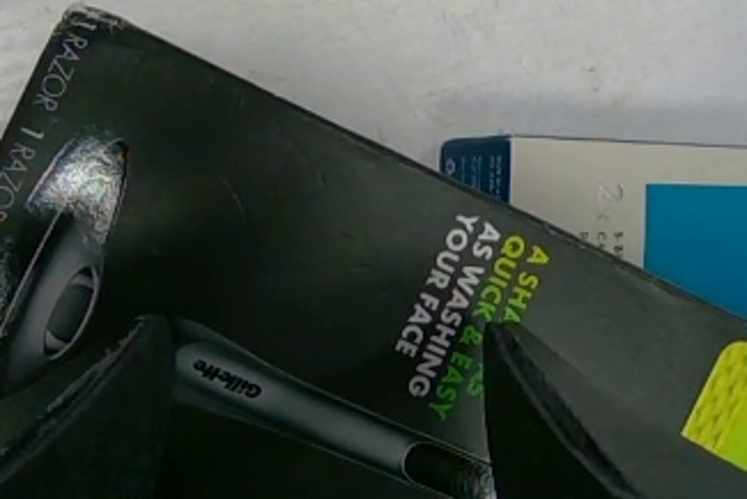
(1) Please estimate the fingertips' distance from the black-and-lime pack located at (327,277).
Solution: 11 millimeters.
